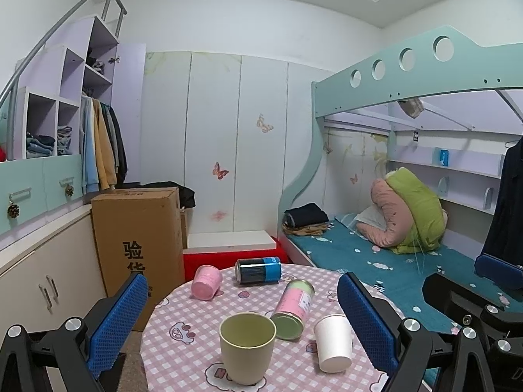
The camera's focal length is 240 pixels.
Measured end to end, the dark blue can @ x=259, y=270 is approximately 0.118 m.
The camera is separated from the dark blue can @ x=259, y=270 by 0.584 m.
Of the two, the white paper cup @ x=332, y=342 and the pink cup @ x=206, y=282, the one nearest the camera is the white paper cup.
